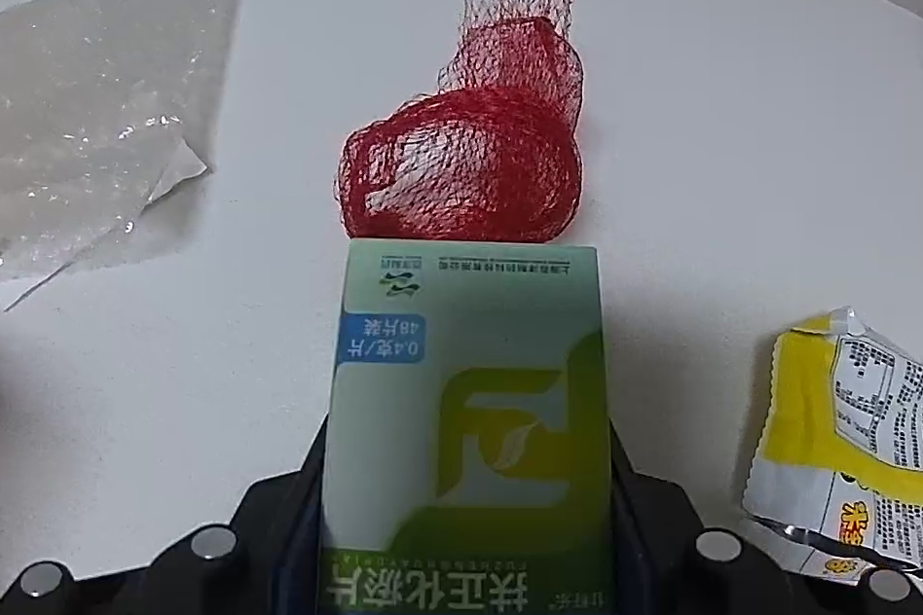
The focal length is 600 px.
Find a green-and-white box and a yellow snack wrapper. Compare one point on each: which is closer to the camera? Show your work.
Green-and-white box: at (464, 481), depth ~ 9.1 cm
Yellow snack wrapper: at (870, 463), depth ~ 14.4 cm
Depths: 9.1 < 14.4
Closer to the camera: green-and-white box
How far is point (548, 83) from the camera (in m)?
0.167
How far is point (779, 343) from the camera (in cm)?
16.5
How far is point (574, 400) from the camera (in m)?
0.098
